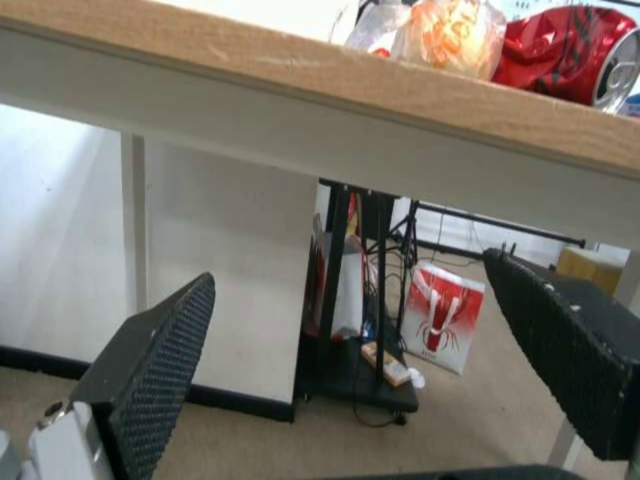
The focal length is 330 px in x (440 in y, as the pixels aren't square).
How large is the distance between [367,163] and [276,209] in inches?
24.36

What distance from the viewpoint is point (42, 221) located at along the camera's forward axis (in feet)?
2.861

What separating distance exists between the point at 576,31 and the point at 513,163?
100 millimetres

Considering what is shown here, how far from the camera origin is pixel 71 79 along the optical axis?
0.245m

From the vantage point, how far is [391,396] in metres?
1.074

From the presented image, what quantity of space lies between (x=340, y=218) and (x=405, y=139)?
2.352 feet

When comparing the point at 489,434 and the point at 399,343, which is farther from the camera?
the point at 399,343

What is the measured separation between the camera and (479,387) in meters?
1.350

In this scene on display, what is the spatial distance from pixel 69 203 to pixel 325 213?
0.823 m

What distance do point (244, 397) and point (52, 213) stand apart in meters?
0.653

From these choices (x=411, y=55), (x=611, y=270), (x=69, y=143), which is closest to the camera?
(x=411, y=55)

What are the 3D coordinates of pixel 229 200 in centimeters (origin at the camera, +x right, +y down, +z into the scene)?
(-23.8, -9.1, 85.3)

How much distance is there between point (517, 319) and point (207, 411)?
1.028 m

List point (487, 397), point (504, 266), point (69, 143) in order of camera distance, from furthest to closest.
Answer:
point (487, 397)
point (69, 143)
point (504, 266)

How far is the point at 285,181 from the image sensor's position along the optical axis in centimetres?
84.2

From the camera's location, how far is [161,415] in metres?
0.081

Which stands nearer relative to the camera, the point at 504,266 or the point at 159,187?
the point at 504,266

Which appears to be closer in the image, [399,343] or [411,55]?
[411,55]

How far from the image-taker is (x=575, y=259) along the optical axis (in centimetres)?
185.2

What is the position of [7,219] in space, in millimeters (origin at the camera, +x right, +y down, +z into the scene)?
(-849, -57, 868)

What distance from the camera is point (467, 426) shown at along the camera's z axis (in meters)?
1.146

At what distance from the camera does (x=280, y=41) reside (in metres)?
0.172

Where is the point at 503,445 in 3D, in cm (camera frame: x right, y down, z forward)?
(62.3, 50.7, 109.8)
